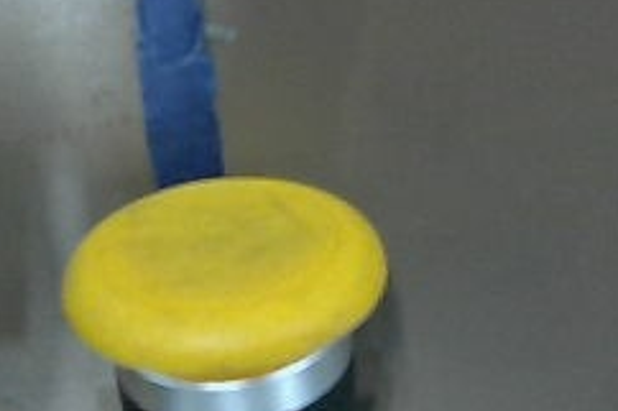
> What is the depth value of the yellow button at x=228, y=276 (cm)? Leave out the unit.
13.7
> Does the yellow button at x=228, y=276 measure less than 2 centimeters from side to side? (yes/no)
No.
